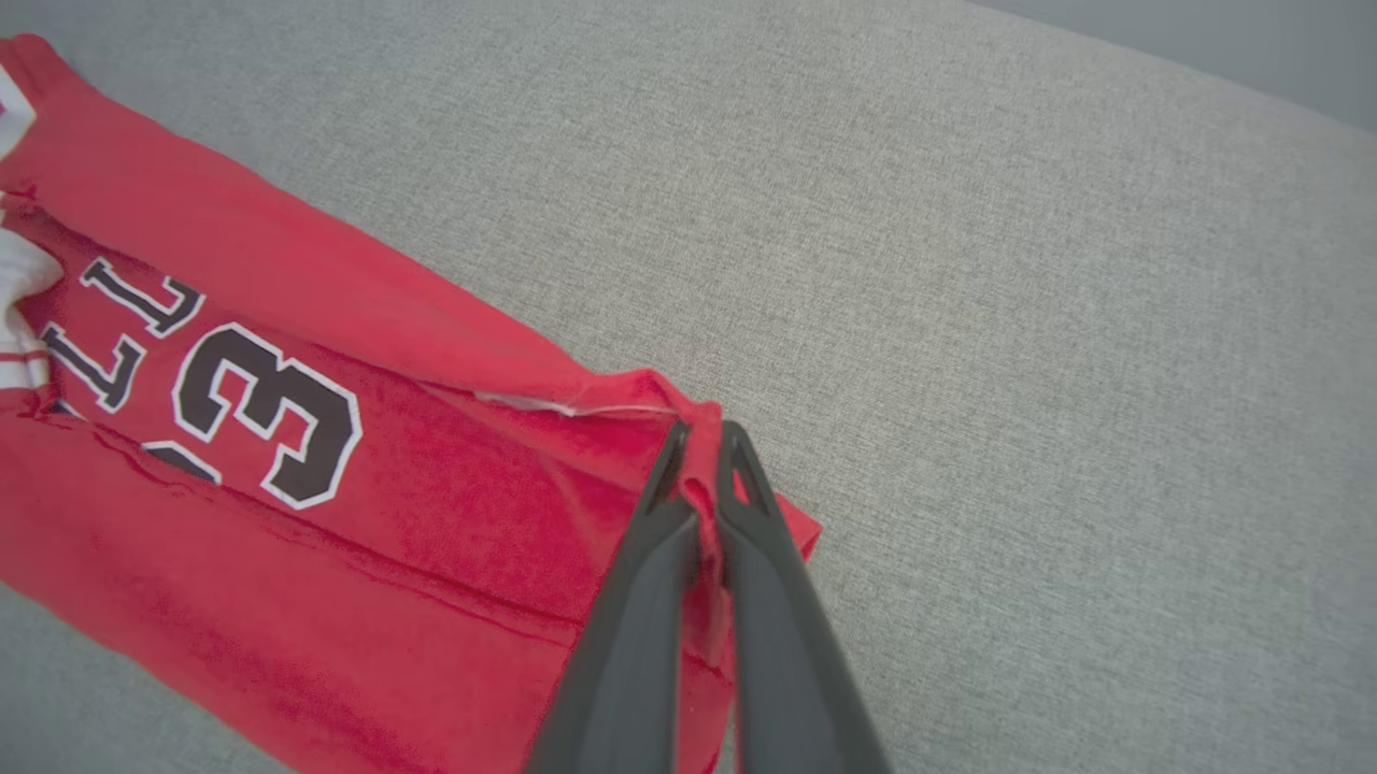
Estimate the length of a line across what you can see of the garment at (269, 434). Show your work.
Physical span ≈ 15.6 cm
Endpoints: (144, 666), (375, 241)
Apparent span = √((375 − 144)² + (666 − 241)²) = 484 px
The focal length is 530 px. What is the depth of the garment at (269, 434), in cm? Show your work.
Distance = focal length × physical span / apparent span = 530 × 15.6 / 484 = 17.1 cm
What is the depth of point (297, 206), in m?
0.199
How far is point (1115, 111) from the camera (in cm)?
21.6
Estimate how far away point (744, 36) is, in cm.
22.9
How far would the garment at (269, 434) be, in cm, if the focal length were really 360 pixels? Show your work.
Distance = focal length × physical span / apparent span = 360 × 15.6 / 484 = 11.6 cm
